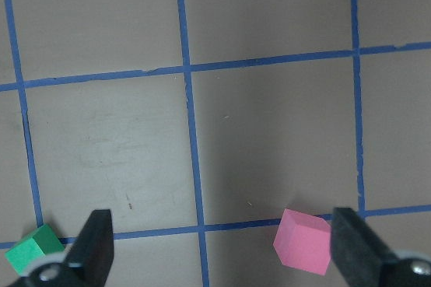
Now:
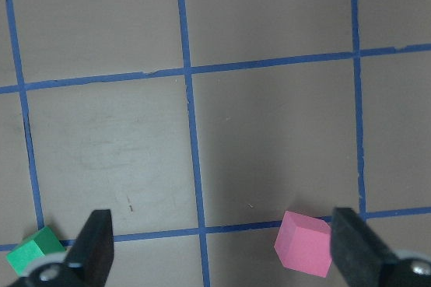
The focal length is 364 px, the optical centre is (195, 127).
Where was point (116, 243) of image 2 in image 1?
[116, 241]
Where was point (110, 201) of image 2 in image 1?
[109, 199]
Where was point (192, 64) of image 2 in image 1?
[191, 62]
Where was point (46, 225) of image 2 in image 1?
[45, 222]
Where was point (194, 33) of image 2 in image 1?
[194, 31]
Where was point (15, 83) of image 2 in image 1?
[14, 81]
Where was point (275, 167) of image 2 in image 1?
[274, 165]
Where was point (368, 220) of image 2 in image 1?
[367, 218]
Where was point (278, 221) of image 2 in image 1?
[277, 219]
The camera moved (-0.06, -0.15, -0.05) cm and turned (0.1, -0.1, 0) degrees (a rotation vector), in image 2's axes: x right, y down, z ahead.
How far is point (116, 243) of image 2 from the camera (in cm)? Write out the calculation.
Same point in image 1: (116, 241)
Lens distortion: small
Corrected for the turn = (116, 241) rotated by (-0.1, 0.1, 0) degrees = (117, 242)
Shift in x = 117 − 116 = 1 px, too small to triangulate
Depth by eye ≈ 53.9 cm
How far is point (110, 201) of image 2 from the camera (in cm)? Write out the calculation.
Same point in image 1: (109, 199)
Lens distortion: small
Corrected for the turn = (109, 199) rotated by (-0.1, 0.1, 0) degrees = (110, 200)
Shift in y = 200 − 201 = -1 px, too small to triangulate
Depth by eye ≈ 53.2 cm
